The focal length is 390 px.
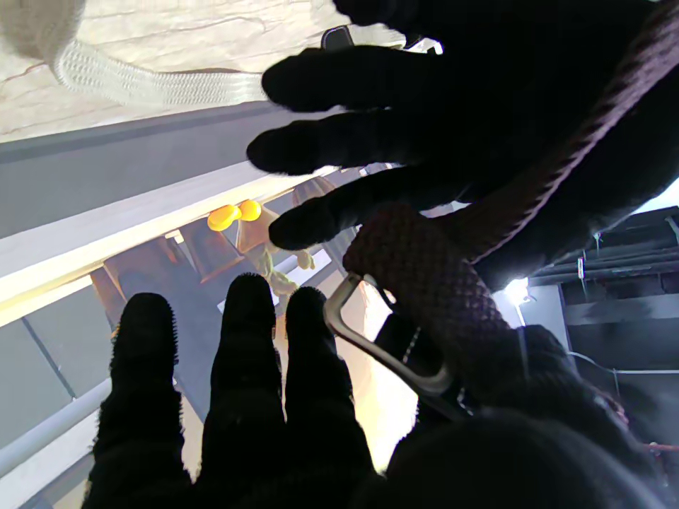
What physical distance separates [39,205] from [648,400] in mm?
3601

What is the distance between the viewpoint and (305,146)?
0.146 m

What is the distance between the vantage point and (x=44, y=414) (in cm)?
30.5

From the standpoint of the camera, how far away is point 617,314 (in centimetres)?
333.7

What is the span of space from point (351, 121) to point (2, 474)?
0.369m

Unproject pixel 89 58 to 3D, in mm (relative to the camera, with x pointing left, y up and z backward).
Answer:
(167, 131, -243)

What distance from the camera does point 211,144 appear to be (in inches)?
20.87

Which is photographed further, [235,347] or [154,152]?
[154,152]

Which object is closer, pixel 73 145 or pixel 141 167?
pixel 73 145

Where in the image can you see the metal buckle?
(383, 346)

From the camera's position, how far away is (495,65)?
149 mm

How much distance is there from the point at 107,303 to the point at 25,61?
223 mm

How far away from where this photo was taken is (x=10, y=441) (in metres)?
0.285

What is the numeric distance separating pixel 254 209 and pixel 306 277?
0.414 ft

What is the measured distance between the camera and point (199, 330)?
0.428 meters

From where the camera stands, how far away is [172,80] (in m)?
0.351

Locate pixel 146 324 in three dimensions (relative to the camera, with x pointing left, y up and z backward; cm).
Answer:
(5.5, -2.0, -10.7)

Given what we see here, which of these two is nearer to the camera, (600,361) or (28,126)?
(28,126)
